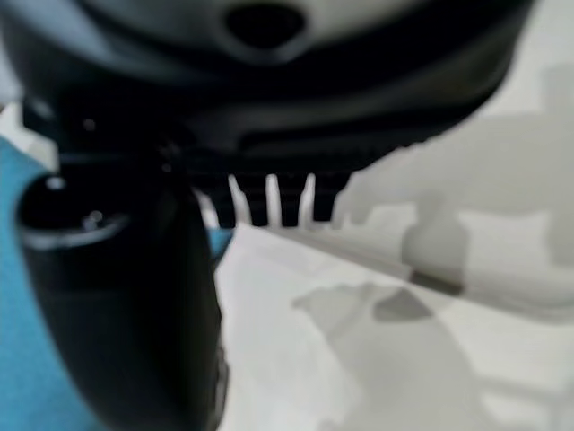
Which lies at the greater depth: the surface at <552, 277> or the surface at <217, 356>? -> The surface at <552, 277>.
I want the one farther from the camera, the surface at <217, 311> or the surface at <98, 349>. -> The surface at <217, 311>.
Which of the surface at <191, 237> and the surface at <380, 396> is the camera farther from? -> The surface at <380, 396>.
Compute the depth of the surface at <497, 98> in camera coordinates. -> 21.0cm.
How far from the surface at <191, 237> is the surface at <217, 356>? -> 4.8cm.
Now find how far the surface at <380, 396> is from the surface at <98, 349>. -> 22.7cm.
